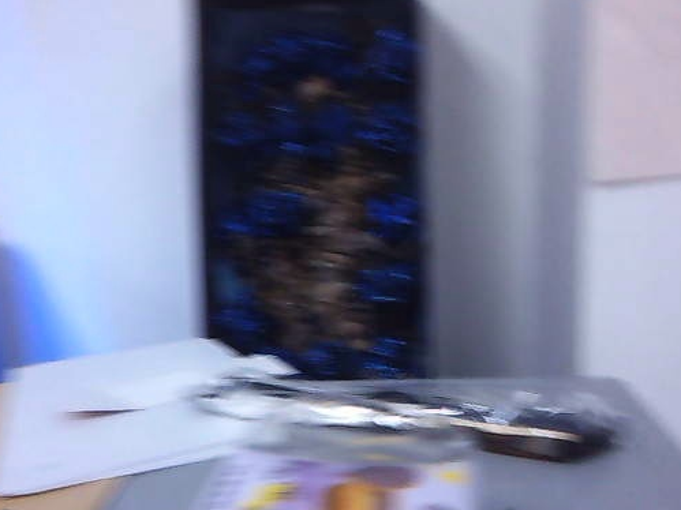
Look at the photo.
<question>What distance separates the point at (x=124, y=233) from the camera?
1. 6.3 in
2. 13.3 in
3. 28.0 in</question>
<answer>3.</answer>
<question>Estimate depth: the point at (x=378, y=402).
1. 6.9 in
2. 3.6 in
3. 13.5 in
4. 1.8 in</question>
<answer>3.</answer>
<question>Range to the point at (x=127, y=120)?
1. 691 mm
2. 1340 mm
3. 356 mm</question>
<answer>1.</answer>
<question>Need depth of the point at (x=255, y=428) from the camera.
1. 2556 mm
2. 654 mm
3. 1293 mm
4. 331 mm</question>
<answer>4.</answer>
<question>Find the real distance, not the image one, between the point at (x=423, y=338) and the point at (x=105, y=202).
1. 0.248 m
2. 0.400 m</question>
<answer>2.</answer>
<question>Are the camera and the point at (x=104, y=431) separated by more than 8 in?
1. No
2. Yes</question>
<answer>2.</answer>
